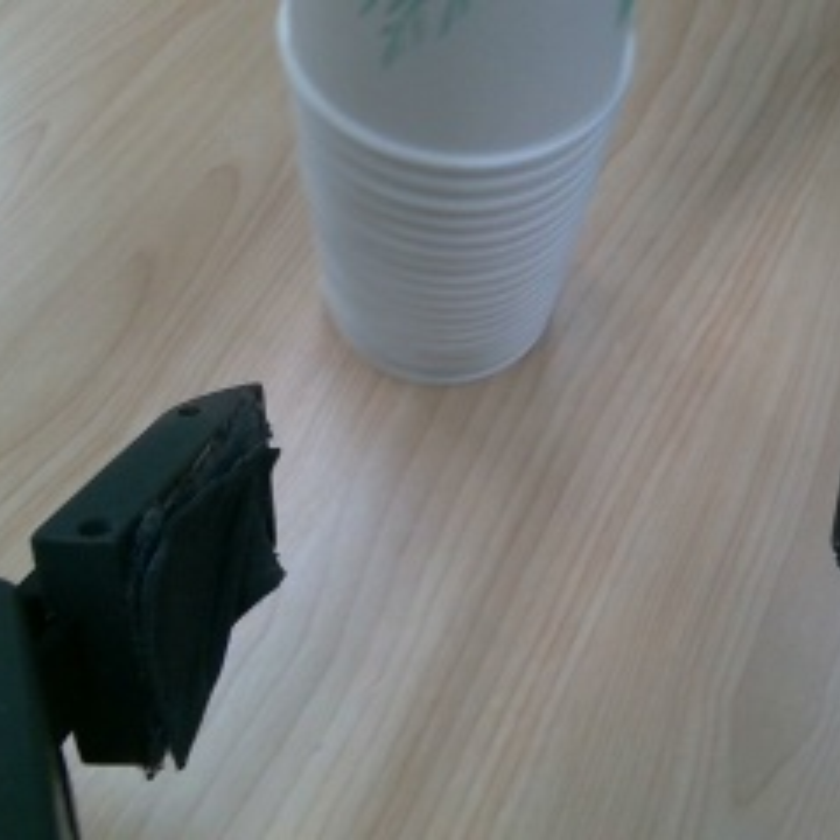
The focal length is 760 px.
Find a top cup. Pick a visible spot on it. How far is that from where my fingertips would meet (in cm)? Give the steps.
Where the fingertips would meet: at (547, 434), depth ≈ 11.2 cm
Top cup: at (460, 78), depth ≈ 12.8 cm
Forward = object depth − fingertip depth = 12.8 − 11.2 = 1.6 cm
Right of the fingertips ≈ -1.3 cm
Down from the fingertips ≈ -6.0 cm
Distance = √(forward² + right² + down²) = √(1.6² + (-1.3)² + (-6.0)²) = 6.3 cm
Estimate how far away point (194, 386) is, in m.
0.22
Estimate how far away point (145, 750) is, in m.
0.07
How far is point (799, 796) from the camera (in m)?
0.19
